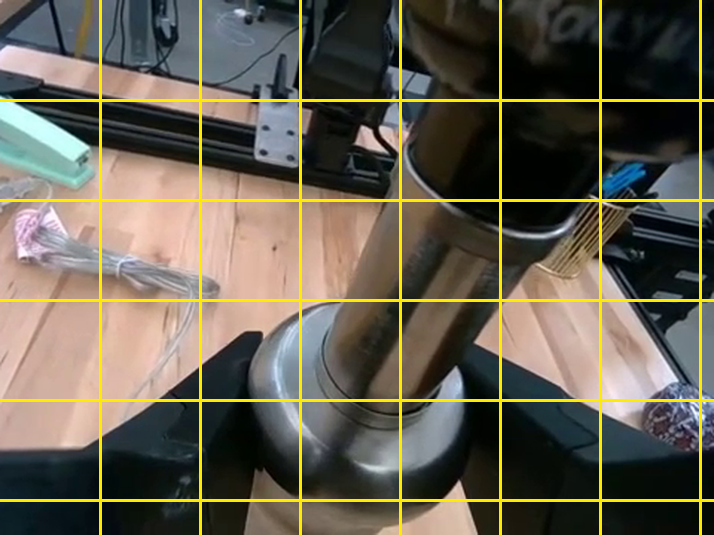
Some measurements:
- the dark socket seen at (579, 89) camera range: 4.1 cm.
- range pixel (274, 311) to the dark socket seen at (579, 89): 33.5 cm.
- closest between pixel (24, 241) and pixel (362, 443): Pixel (362, 443).
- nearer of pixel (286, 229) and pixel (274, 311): Pixel (274, 311).
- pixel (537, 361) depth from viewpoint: 41.8 cm.
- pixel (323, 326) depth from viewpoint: 8.6 cm.
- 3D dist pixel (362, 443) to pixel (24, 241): 34.3 cm.
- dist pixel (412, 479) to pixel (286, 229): 36.6 cm.
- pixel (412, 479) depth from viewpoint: 7.6 cm.
